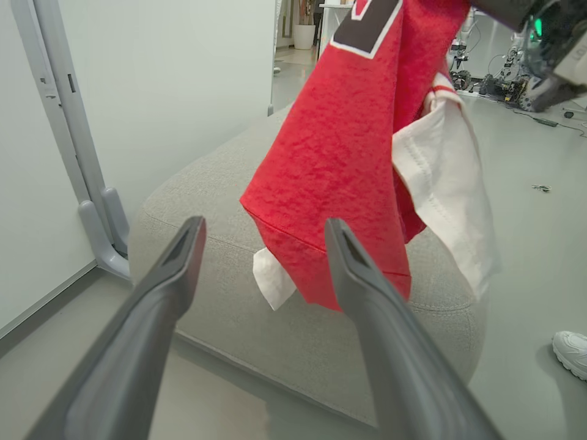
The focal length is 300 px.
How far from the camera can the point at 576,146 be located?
77.92 inches

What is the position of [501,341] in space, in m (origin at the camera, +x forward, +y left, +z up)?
(0.731, -0.473, -0.277)

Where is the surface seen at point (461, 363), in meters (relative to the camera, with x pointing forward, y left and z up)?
(0.374, -0.197, -0.169)

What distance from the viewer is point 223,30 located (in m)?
0.95

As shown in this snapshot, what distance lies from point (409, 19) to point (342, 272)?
0.527 feet

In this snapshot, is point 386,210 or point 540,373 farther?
point 540,373

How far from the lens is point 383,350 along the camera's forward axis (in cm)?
6.8

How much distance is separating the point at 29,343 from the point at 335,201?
2.462ft

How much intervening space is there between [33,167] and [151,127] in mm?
326

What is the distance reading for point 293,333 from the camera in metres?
0.41

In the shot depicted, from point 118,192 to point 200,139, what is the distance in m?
0.37

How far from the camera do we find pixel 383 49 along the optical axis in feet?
0.55

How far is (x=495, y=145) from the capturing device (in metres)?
1.87

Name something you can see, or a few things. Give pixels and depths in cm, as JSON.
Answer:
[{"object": "seat", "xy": [207, 201], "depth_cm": 46.5}, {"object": "jersey", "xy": [337, 152], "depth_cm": 18.7}, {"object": "white shoe", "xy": [574, 355], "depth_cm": 66.2}]

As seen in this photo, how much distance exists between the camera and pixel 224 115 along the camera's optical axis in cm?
108.8

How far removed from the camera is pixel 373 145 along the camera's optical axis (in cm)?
18.1

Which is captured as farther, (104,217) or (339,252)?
(104,217)

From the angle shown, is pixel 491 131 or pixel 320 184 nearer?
pixel 320 184
